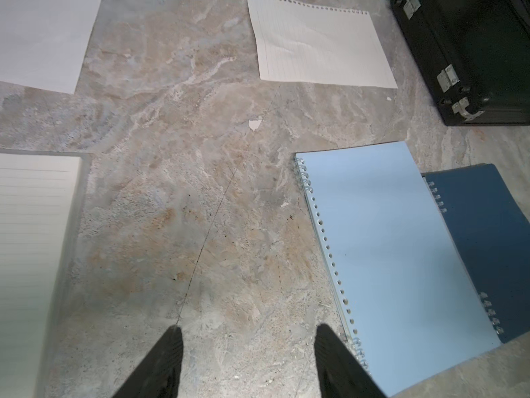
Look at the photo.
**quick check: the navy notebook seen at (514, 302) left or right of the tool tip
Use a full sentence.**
In the photo, the navy notebook seen at (514, 302) is found to the right of the gripper.

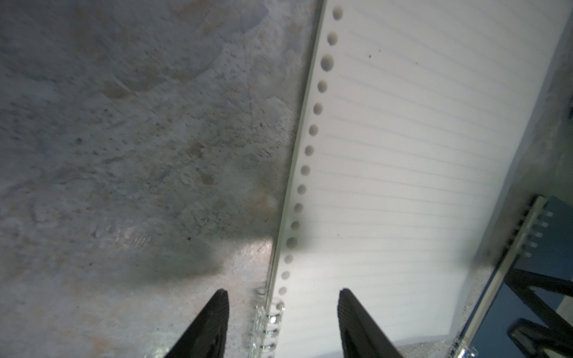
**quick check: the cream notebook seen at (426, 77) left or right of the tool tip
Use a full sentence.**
In the photo, the cream notebook seen at (426, 77) is found to the right of the gripper.

